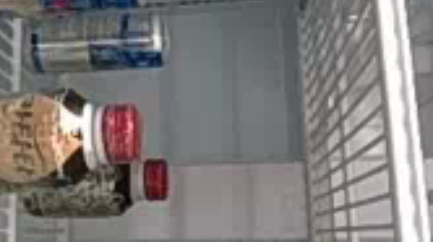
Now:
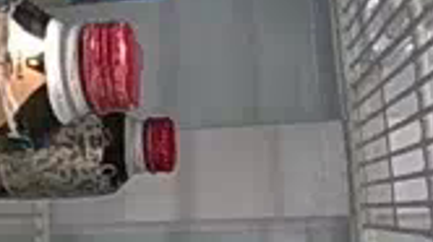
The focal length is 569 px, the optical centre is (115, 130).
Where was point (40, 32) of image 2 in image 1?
[79, 112]
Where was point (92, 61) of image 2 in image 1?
[111, 132]
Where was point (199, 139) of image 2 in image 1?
[189, 173]
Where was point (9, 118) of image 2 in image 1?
[58, 166]
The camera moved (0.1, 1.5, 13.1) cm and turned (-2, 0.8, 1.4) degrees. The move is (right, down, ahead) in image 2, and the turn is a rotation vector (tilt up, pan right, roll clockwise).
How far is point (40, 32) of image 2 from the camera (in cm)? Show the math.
In image 1: (79, 112)
Lens distortion: small
With the camera's turn undone = (79, 112) rotated by (2, -0.8, -1.4) degrees = (70, 93)
Shift in y = 93 - 32 = 61 px
Pixels from centre = 93 - 130 = -37 px
Depth = (focal length · move down - pixels from centre · move ahead) / shift = (569 · 1.5 - (-37) · 13.1) / 61 = (853.5 - (-484.7)) / 61 = 1338.2 / 61 = 21.9 cm
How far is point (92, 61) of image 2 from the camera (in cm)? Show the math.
In image 1: (111, 132)
Lens distortion: small
With the camera's turn undone = (111, 132) rotated by (2, -0.8, -1.4) degrees = (103, 112)
Shift in y = 112 - 61 = 51 px
Pixels from centre = 112 - 130 = -18 px
Depth = (focal length · move down - pixels from centre · move ahead) / shift = (569 · 1.5 - (-18) · 13.1) / 51 = (853.5 - (-235.8)) / 51 = 1089.3 / 51 = 21.4 cm
